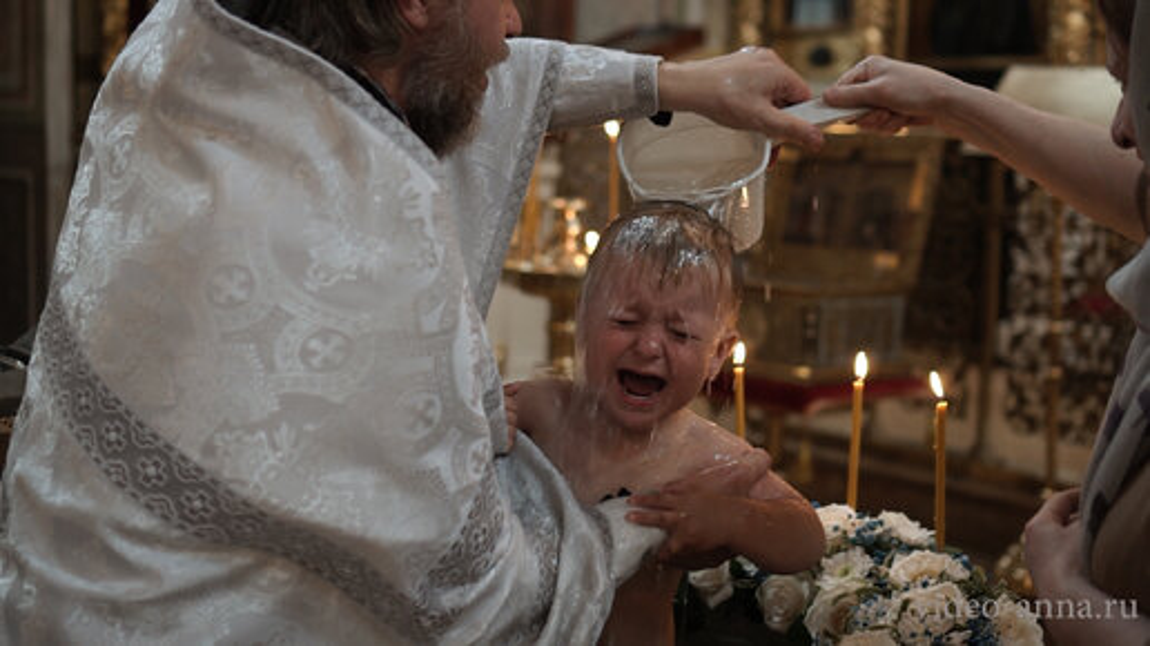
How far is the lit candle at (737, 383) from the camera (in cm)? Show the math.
Edge pixels: (739, 340), (739, 436)
Actual span ≈ 14.7 cm
Span in pixels = 436 − 340 = 96 px
Focal length ≈ 1430 px
Depth = focal length × actual span / span in pixels = 1430 × 14.7 / 96 = 219.0 cm
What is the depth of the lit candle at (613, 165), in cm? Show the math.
Edge pixels: (611, 120), (614, 219)
Actual span ≈ 15.7 cm
Span in pixels = √((614 − 611)² + (219 − 120)²) = 99 px
Depth = focal length × actual span / span in pixels = 1430 × 15.7 / 99 = 226.8 cm
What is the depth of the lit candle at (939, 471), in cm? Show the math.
Edge pixels: (937, 371), (943, 548)
Actual span ≈ 26.1 cm
Span in pixels = √((943 − 937)² + (548 − 371)²) = 177 px
Depth = focal length × actual span / span in pixels = 1430 × 26.1 / 177 = 210.9 cm
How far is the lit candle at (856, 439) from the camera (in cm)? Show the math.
Edge pixels: (861, 350), (852, 509)
Actual span ≈ 24.1 cm
Span in pixels = √((861 − 852)² + (509 − 350)²) = 159 px
Depth = focal length × actual span / span in pixels = 1430 × 24.1 / 159 = 216.7 cm
